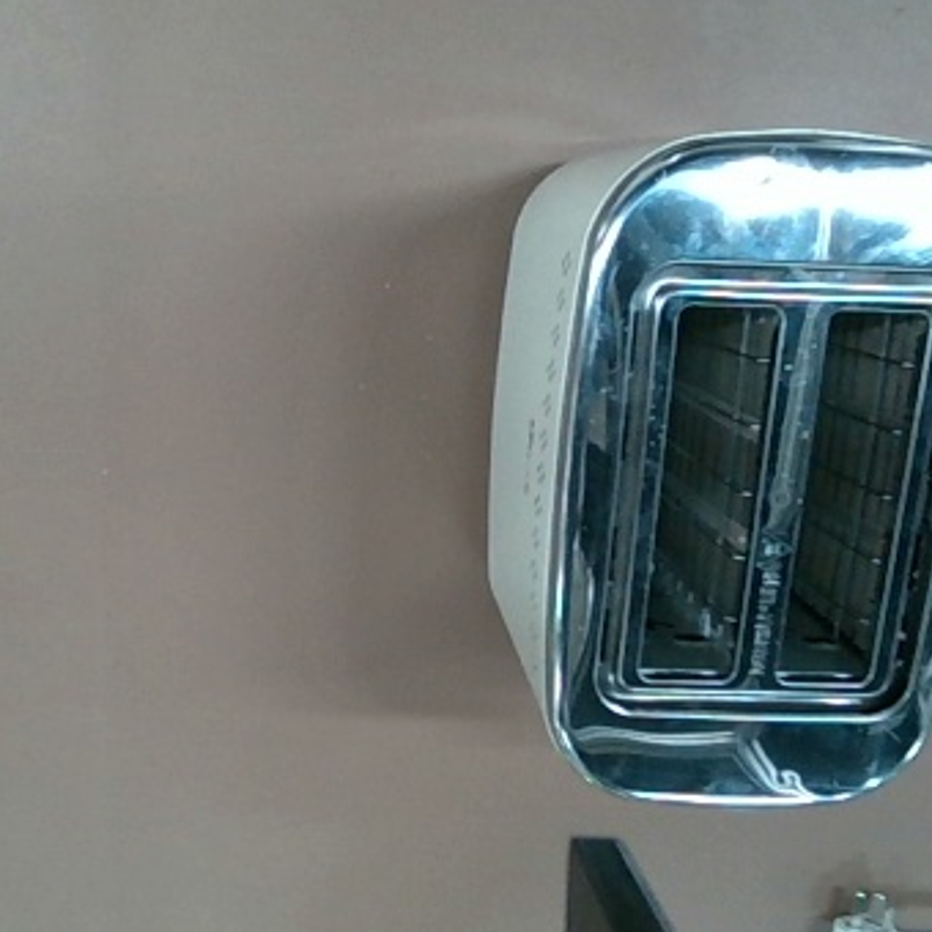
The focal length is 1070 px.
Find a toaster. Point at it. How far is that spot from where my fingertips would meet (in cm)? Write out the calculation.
Where the fingertips would meet: pixel (263, 859), depth ≈ 16.4 cm
Toaster: pixel (777, 470), depth ≈ 37.9 cm
Ahead = object depth − fingertip depth = 37.9 − 16.4 = 21.5 cm
Right of the fingertips ≈ 17.0 cm
Down from the fingertips ≈ -6.1 cm
Straight-line distance = √(ahead² + right² + down²) = √(21.5² + 17.0² + (-6.1)²) = 28.1 cm
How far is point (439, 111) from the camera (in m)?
0.513
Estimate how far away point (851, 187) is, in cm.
34.8
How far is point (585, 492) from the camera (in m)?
0.379
